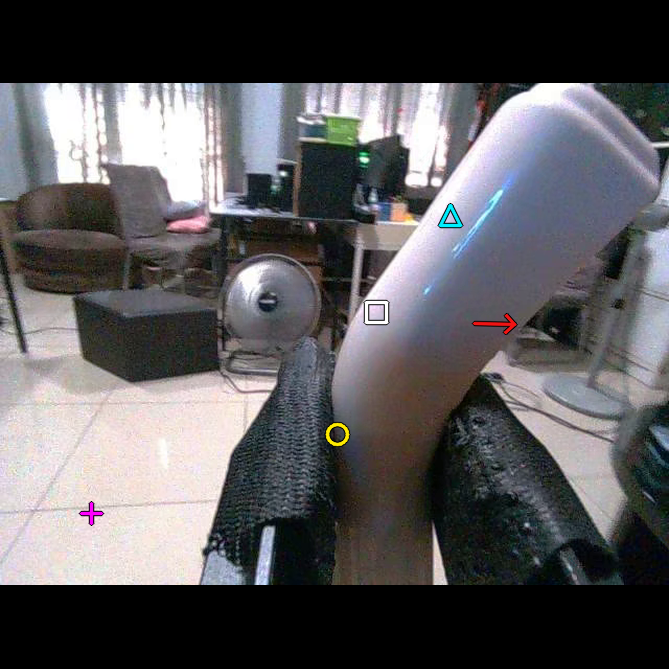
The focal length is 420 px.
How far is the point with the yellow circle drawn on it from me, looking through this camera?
Around 72 mm.

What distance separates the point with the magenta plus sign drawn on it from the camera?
Around 1039 mm.

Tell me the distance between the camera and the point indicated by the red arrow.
Around 65 mm.

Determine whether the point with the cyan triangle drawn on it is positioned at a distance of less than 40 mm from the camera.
No.

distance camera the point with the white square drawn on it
Around 68 mm.

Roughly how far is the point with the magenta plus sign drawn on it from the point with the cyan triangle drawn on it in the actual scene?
Around 1246 mm.

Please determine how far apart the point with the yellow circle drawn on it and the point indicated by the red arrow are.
Around 34 mm.

